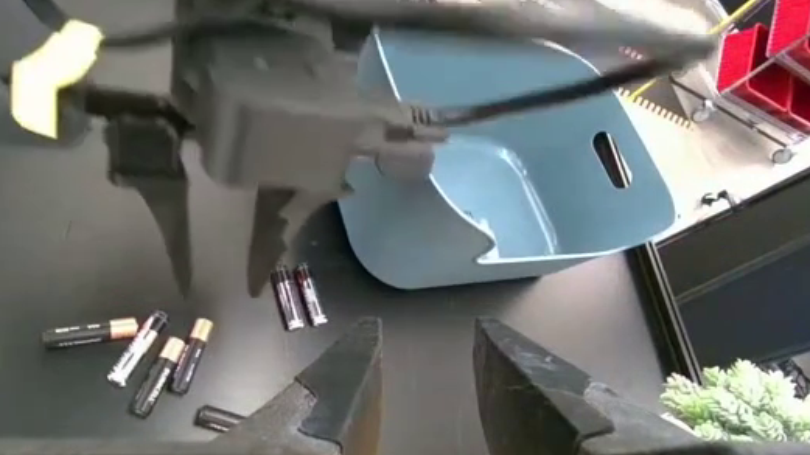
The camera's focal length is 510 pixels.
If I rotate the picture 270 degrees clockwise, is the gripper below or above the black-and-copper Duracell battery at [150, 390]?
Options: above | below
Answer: above
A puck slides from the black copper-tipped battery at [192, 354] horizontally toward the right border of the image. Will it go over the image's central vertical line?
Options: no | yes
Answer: yes
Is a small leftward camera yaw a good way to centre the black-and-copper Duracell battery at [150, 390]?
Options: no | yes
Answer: yes
